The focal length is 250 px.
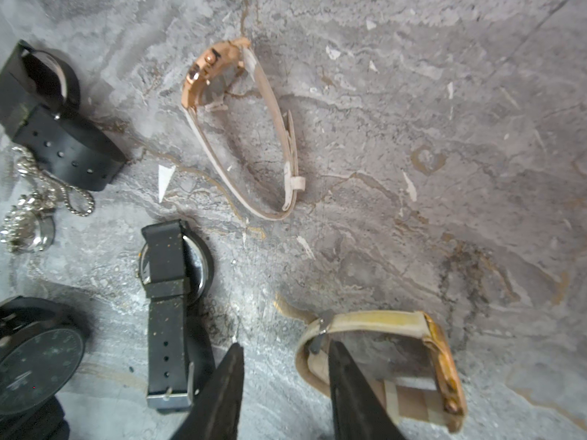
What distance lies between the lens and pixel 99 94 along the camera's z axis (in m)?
0.14

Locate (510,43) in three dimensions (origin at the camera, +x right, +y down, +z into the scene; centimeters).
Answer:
(9.3, -7.0, 10.6)

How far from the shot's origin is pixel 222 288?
0.441 feet

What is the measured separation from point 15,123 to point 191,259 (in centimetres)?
10.0

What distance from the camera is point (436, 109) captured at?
11.2cm

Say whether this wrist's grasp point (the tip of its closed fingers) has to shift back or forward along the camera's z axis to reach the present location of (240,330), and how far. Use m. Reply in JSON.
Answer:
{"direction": "forward", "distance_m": 0.039}

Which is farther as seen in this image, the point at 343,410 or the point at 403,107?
the point at 403,107

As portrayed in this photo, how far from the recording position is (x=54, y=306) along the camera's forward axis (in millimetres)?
141

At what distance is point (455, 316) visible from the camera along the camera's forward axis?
0.12 meters

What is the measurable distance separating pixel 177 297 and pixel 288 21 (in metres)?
0.14

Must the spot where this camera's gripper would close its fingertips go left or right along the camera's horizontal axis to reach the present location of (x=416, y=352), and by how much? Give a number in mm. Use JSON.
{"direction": "right", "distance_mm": 61}

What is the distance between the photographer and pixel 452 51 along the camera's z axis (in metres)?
0.11

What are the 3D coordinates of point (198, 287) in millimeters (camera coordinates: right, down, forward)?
(-50, 33, 127)

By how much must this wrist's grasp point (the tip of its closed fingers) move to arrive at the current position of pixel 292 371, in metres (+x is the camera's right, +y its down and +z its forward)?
(0.000, 0.026, 0.036)

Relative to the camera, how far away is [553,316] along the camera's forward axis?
11.1 cm

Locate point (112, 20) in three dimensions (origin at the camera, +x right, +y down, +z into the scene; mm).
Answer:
(-101, -104, 134)

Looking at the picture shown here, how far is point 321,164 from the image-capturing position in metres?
0.12

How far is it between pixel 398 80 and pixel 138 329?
0.616 ft

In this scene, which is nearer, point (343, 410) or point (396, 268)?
point (343, 410)

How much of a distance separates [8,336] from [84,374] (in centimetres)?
5.5

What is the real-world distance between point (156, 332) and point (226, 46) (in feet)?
0.41

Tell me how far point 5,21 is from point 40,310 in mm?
165

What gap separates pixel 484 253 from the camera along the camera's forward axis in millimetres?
114

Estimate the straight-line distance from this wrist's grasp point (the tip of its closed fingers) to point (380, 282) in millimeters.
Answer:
55
